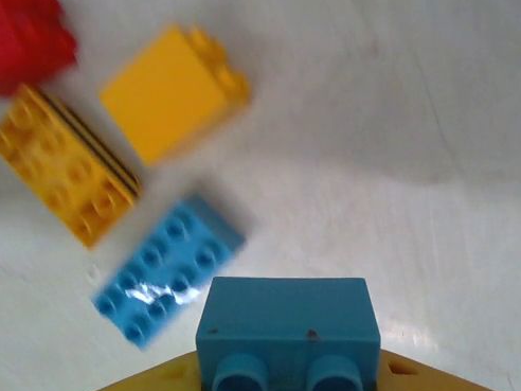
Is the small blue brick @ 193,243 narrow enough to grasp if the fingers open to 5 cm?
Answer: Yes.
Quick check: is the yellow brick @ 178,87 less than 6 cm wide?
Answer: Yes.
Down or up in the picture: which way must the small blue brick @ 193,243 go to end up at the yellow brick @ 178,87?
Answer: Up.
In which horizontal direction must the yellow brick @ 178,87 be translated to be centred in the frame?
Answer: Right.
